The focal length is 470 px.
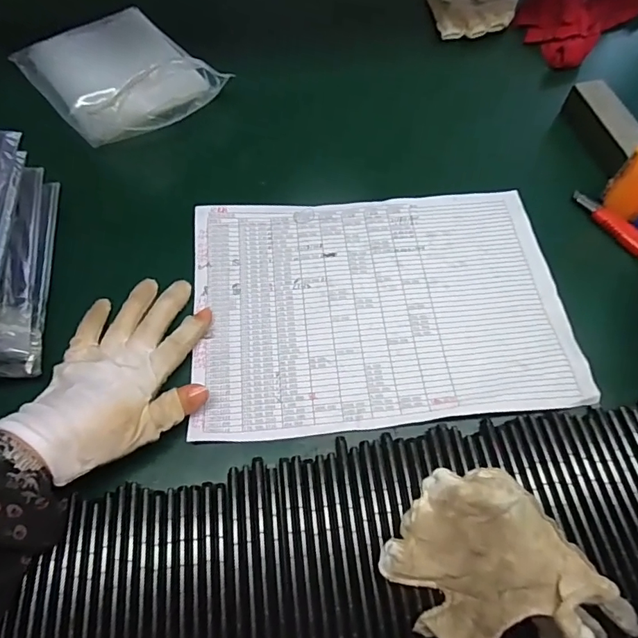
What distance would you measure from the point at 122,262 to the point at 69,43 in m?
0.291

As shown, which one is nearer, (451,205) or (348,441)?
(348,441)

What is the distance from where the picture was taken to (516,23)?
567 mm

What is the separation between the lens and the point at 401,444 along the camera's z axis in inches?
12.50

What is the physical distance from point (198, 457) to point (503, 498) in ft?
0.638

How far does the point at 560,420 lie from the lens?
0.326 m

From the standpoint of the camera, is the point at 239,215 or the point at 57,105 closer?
the point at 239,215

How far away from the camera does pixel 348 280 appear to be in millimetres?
388

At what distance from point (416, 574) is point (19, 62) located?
2.071 feet

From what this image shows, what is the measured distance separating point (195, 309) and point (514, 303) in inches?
10.20

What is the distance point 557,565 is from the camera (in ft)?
0.877

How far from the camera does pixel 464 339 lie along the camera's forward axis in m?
0.361

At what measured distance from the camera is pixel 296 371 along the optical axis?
35.0 centimetres

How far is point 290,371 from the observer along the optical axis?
1.150 feet

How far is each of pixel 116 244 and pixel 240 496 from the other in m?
0.512

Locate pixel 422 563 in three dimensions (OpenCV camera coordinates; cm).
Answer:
(5.9, 13.9, 26.6)

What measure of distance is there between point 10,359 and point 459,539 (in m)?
0.320

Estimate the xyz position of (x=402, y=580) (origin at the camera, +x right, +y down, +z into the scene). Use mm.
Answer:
(47, 148, 265)

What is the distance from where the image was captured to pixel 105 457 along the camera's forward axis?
0.938 feet

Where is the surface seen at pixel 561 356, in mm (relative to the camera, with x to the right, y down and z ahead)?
(181, 28, 348)

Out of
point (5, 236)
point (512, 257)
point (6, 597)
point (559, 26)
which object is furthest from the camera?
point (559, 26)

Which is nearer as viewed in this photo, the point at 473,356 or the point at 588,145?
the point at 473,356

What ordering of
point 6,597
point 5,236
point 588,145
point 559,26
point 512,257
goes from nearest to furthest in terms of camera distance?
point 6,597
point 5,236
point 512,257
point 588,145
point 559,26
